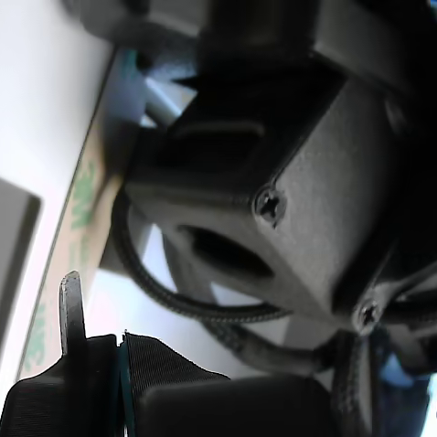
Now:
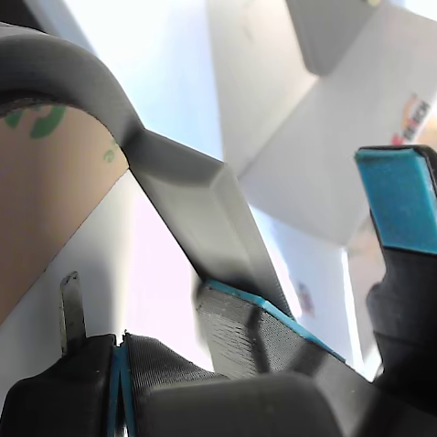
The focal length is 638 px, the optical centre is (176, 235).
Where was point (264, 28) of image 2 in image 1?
out of view
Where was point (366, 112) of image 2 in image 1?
out of view
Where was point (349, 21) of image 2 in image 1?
out of view
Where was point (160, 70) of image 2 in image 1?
out of view
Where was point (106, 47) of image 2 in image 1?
out of view
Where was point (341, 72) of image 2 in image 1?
out of view
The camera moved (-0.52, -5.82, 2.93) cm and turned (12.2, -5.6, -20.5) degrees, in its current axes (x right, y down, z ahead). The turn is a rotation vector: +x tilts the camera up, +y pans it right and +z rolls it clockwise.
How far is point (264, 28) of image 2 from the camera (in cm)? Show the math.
Same point in image 1: out of view, so can't triangulate
Depth: about 29.5 cm
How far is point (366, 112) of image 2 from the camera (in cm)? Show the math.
Same point in image 1: out of view, so can't triangulate
Depth: about 33.3 cm
